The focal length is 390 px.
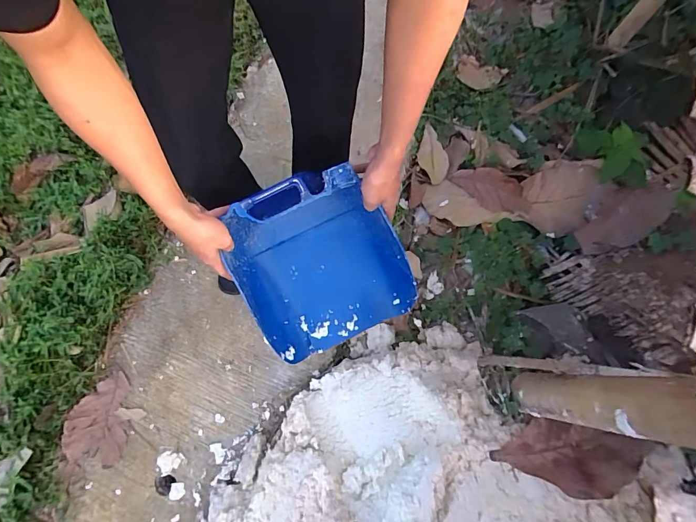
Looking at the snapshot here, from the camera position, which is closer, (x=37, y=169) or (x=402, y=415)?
(x=402, y=415)

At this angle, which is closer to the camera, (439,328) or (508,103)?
(439,328)

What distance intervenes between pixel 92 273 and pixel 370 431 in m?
0.851

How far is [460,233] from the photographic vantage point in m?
1.185

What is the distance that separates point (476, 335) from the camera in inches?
42.56

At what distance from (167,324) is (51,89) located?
0.818 metres

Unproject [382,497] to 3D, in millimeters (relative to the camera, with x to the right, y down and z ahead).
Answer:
(77, 547, 924)

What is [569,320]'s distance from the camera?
38.27 inches

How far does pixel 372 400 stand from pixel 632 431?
1.788 feet

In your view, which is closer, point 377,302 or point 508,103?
point 377,302

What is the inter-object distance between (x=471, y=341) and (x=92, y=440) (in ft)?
3.345

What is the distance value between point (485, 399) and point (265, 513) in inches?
22.46

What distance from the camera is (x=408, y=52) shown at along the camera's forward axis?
0.454 meters

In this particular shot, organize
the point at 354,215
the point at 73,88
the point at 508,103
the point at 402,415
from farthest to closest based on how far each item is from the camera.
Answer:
the point at 508,103
the point at 402,415
the point at 354,215
the point at 73,88

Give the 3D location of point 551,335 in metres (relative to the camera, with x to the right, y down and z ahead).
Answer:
(0.494, 0.184, 1.015)

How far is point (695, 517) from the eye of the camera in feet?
0.864

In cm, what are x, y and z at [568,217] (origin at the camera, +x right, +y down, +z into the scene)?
(60.6, -12.0, 115.5)

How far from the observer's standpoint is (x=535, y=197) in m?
1.178

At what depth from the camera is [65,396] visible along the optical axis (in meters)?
0.961

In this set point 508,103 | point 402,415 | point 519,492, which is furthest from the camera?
point 508,103

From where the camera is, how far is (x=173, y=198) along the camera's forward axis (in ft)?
1.659

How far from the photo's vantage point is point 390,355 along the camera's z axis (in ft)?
3.404

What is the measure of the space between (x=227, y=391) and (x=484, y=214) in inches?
34.27
